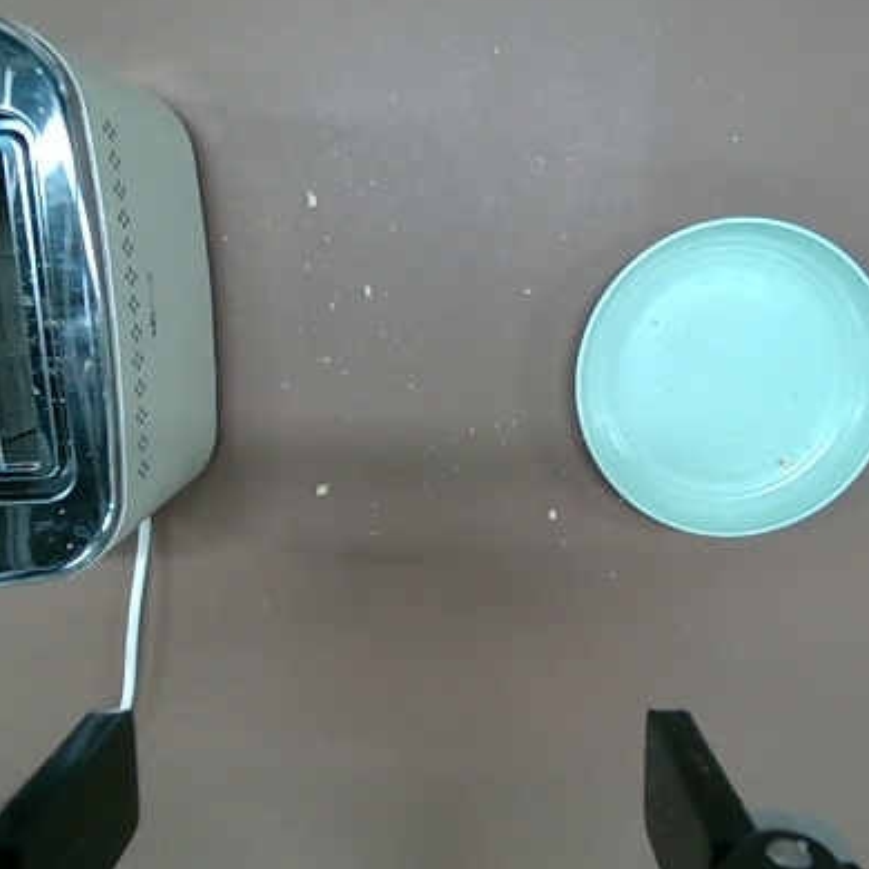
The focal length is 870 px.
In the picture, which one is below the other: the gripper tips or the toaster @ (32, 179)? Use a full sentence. In the picture, the gripper tips are below the toaster @ (32, 179).
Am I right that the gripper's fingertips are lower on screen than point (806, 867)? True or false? False.
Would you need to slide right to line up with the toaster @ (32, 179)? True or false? false
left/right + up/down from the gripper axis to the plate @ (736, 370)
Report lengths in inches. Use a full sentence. The in-plane displacement from the gripper axis to the plate @ (736, 370) amounts to 7.5 inches right and 1.9 inches up.
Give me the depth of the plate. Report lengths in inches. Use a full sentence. The plate sits 21.3 inches from the camera.
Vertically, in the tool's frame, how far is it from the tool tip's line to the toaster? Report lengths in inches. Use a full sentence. For the arm to point straight at the toaster, its up/down shift in the gripper's own frame is 5.4 inches up.
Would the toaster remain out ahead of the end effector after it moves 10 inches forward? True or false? false
